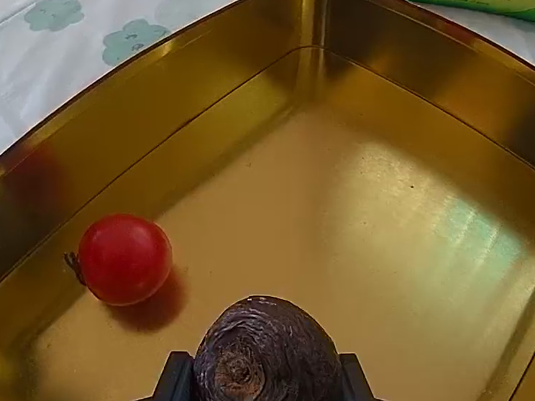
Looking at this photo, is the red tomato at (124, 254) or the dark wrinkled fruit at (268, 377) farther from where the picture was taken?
red tomato
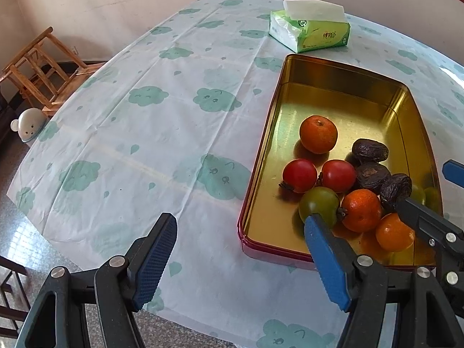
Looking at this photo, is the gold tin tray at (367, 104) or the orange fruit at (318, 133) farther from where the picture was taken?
gold tin tray
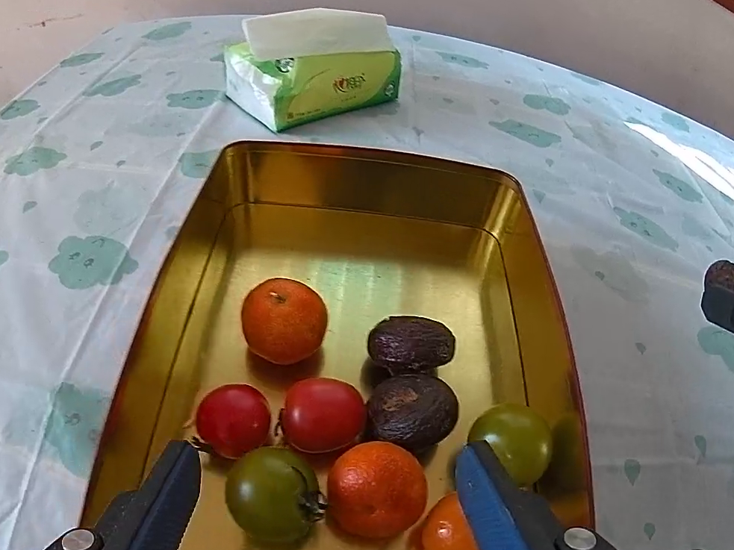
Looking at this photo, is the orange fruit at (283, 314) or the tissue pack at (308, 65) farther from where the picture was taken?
tissue pack
